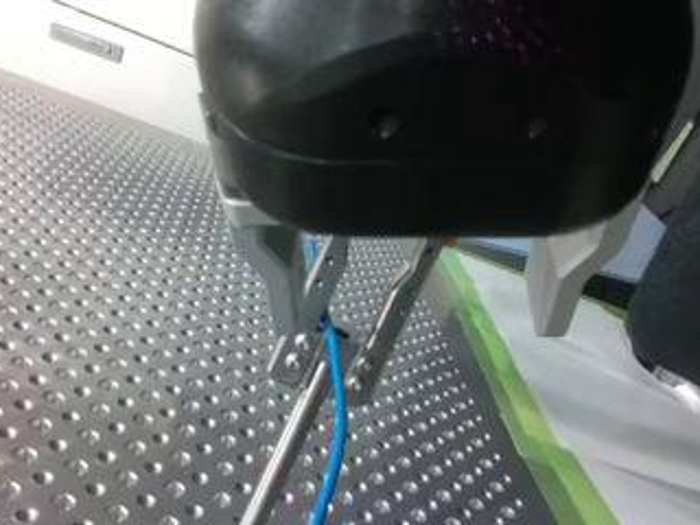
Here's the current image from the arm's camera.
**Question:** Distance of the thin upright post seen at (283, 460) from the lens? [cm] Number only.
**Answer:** 20.5

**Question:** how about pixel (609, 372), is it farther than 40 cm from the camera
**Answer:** Yep

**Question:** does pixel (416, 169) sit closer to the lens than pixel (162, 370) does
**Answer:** Yep

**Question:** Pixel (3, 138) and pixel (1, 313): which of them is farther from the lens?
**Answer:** pixel (3, 138)

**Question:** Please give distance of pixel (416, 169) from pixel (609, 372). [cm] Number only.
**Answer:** 64.6

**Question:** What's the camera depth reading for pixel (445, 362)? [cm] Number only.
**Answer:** 50.7

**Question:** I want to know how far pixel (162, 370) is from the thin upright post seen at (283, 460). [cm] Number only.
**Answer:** 16.9

